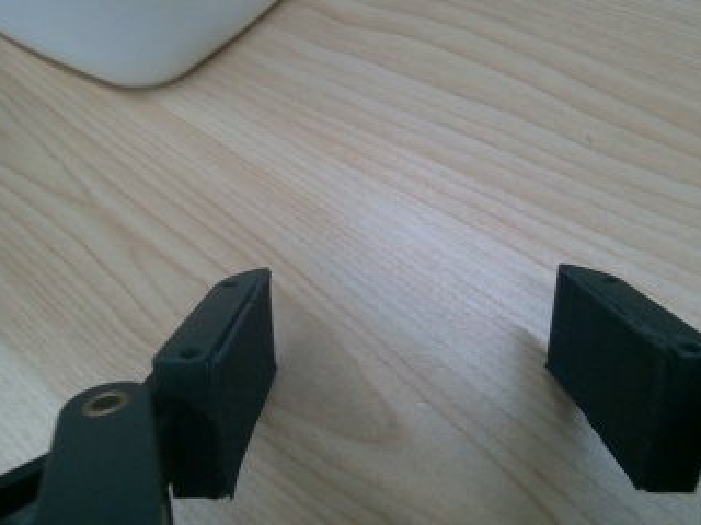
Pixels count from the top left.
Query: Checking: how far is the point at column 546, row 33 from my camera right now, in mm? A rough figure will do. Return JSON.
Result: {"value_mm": 165}
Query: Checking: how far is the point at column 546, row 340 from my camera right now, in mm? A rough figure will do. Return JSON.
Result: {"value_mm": 107}
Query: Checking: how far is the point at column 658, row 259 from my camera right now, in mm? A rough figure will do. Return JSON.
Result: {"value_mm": 116}
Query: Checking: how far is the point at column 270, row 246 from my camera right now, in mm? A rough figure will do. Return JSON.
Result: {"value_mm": 125}
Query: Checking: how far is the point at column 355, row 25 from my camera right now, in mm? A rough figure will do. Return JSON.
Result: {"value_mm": 173}
